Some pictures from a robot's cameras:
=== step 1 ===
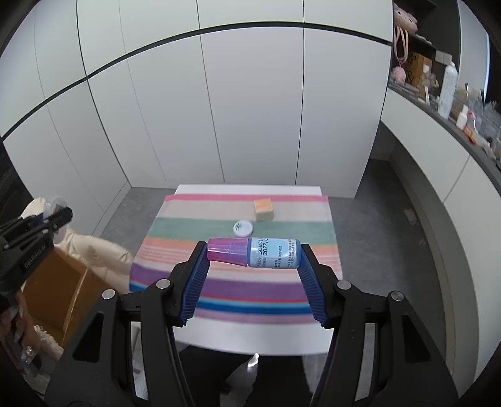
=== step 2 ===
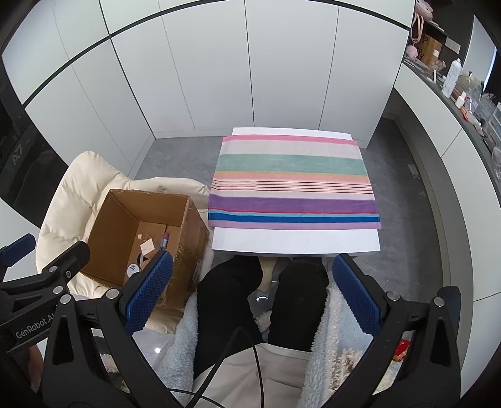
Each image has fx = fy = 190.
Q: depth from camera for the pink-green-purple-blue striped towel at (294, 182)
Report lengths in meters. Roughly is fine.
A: 0.66 m
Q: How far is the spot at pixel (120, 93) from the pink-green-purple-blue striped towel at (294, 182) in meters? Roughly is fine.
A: 1.30 m
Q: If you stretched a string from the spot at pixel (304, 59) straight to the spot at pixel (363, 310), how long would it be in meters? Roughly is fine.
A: 1.15 m
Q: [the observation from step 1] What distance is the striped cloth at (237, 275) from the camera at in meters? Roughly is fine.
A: 0.47 m
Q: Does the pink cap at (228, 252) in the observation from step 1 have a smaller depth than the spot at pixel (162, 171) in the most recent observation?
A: Yes
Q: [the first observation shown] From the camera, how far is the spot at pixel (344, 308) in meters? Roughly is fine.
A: 0.06 m
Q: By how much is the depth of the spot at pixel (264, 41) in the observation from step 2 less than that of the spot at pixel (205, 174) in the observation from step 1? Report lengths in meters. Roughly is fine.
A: 0.49 m
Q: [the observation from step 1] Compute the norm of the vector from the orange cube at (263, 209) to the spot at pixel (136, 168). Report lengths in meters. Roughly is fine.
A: 1.23 m
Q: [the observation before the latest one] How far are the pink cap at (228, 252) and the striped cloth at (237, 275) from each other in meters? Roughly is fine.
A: 0.40 m
